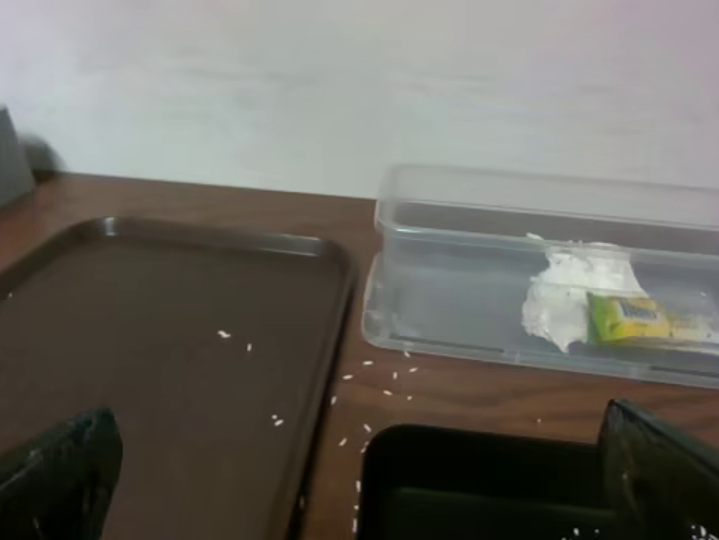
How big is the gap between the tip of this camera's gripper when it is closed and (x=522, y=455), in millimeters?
213

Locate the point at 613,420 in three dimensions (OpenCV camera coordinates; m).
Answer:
(0.048, 0.028, 0.092)

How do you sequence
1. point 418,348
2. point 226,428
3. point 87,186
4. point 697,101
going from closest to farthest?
point 226,428, point 418,348, point 697,101, point 87,186

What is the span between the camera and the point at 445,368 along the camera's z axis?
1.184 ft

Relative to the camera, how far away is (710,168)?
55.3 centimetres

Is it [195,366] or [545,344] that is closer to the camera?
[195,366]

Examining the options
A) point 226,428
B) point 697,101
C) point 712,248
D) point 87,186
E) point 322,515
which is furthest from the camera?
point 87,186

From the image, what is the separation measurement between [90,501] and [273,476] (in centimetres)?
20.5

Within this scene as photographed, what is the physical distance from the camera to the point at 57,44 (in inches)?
22.41

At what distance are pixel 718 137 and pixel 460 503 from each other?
20.09 inches

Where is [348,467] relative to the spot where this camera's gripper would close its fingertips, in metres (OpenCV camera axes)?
(-0.004, 0.081, 0.189)

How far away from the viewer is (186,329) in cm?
38.0

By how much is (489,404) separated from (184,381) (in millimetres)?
209

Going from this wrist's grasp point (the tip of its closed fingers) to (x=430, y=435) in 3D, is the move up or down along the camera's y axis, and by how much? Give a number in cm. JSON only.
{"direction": "down", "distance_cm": 6.1}

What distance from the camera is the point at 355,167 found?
1.976 ft

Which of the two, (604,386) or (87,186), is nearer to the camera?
(604,386)

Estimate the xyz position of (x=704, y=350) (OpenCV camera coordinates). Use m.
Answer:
(0.254, 0.059, 0.359)

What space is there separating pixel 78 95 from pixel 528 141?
552mm

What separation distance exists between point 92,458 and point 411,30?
53.2 centimetres

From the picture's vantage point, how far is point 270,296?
0.424 meters

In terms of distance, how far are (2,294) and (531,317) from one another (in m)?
0.441

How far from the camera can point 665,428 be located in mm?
80

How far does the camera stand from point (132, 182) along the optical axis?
2.074ft

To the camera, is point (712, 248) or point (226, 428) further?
point (712, 248)

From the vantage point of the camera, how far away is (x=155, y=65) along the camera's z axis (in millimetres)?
568

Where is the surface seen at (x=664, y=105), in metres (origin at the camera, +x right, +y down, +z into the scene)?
(0.329, -0.177, 0.526)

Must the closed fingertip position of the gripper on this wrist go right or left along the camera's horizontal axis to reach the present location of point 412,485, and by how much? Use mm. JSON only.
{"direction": "right", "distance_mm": 32}
